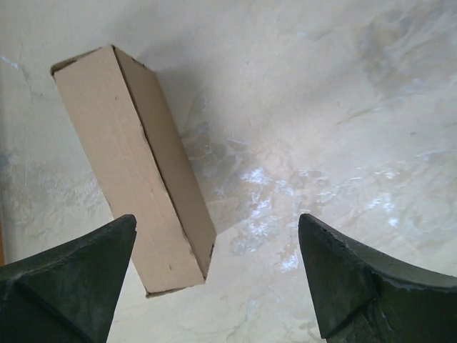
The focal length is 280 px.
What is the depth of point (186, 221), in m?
0.209
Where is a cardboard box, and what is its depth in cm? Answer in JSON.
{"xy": [111, 94], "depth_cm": 18.6}
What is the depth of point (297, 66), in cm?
25.8
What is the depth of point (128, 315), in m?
0.333
